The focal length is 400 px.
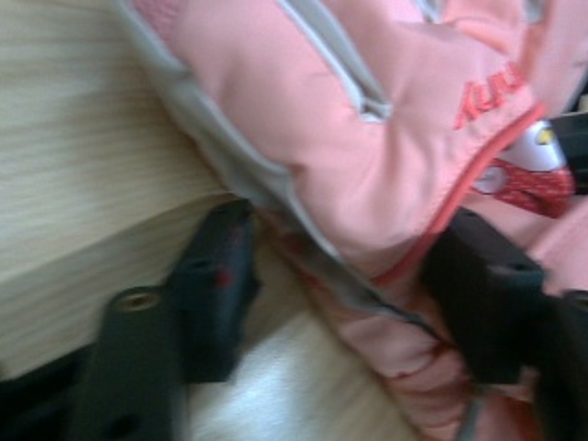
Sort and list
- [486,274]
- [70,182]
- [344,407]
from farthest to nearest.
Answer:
[344,407] > [70,182] > [486,274]

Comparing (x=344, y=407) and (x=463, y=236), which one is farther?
(x=344, y=407)

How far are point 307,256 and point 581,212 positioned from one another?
0.067 m

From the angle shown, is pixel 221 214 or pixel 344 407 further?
pixel 344 407

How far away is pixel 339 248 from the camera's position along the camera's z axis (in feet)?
0.287

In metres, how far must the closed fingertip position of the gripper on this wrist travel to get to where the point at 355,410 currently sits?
0.048

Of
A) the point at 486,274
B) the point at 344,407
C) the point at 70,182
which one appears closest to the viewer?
the point at 486,274

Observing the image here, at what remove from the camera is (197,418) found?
0.086 metres

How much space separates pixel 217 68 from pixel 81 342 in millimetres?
64

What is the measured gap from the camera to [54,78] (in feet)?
0.320

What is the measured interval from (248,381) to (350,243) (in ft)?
0.149

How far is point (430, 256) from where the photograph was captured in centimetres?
9.1

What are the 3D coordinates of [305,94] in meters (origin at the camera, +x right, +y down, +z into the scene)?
(0.002, -0.026, 0.082)

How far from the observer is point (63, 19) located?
10.3 centimetres

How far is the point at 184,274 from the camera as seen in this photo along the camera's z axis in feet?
0.225

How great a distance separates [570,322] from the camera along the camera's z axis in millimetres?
61

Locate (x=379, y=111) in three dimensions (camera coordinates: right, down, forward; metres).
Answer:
(0.019, -0.024, 0.089)

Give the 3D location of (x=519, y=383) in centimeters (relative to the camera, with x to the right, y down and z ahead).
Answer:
(4.2, 3.0, 7.3)

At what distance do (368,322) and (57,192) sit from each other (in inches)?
3.10

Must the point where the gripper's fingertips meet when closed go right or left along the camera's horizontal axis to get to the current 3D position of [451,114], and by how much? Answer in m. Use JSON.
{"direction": "right", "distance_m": 0.022}

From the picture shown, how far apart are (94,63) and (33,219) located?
1.73 inches

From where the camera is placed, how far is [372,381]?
11.6 centimetres

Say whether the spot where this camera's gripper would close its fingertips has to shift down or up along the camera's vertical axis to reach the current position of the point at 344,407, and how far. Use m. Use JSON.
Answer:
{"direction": "down", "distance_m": 0.046}

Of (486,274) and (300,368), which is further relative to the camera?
(300,368)

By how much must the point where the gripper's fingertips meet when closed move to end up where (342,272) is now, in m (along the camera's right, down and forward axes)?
(-0.001, 0.005, -0.019)

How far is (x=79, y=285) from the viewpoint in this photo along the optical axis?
0.088 meters
